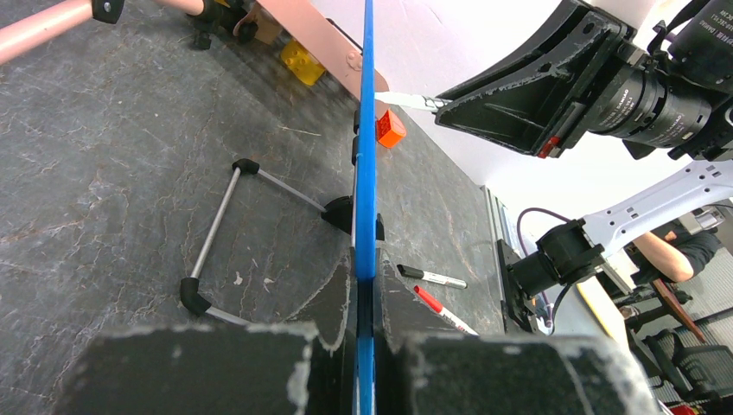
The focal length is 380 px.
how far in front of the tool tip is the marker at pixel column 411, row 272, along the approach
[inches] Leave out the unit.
5.3
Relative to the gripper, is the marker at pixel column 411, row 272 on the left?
nope
